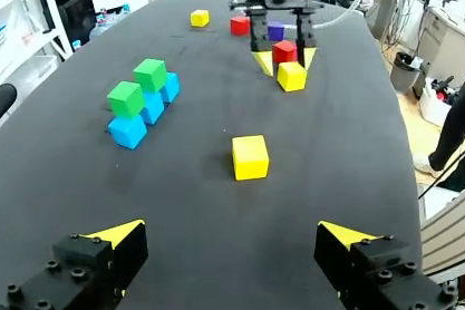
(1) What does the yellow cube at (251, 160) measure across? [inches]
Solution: approx. 1.2 inches
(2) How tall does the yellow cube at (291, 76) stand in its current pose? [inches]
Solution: approx. 1.2 inches
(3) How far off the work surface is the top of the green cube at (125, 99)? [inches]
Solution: approx. 2.3 inches
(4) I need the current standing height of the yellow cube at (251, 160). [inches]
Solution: approx. 1.2 inches
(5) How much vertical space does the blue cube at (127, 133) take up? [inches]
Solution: approx. 1.2 inches
